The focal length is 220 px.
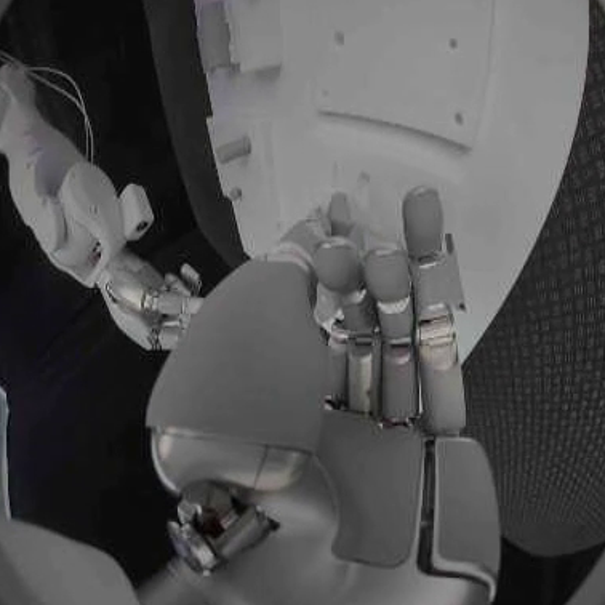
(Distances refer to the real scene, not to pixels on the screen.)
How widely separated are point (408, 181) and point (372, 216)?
3.9 centimetres

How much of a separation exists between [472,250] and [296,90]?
161 millimetres

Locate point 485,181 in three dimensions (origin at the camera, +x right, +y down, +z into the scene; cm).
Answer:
(10.0, -5.1, 8.6)

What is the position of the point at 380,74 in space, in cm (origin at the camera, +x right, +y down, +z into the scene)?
(4.4, -10.3, 9.2)

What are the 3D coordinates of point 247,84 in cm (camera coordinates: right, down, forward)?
(-5.8, -17.8, 17.6)

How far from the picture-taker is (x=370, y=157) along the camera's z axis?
12.7 cm

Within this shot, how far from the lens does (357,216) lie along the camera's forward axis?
0.160 meters

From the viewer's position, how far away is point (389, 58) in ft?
0.274

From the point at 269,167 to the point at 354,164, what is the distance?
4.15 inches

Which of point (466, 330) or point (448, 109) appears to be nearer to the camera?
point (448, 109)

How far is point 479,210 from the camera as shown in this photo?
9.7cm

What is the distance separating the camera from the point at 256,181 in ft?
0.767

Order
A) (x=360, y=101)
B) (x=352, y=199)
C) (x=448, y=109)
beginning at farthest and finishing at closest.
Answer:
(x=352, y=199) → (x=360, y=101) → (x=448, y=109)

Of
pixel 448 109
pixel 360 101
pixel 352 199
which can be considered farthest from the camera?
pixel 352 199

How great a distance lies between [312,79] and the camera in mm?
128

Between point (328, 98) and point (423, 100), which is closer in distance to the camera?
point (423, 100)

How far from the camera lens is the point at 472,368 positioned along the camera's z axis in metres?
0.149

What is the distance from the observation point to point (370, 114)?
110 millimetres

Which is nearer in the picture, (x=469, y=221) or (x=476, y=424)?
(x=469, y=221)

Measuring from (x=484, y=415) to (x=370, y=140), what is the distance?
220 mm

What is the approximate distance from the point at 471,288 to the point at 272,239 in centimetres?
23.3

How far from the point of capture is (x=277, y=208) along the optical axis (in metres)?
0.242

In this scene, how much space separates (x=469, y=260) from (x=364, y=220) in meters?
0.080
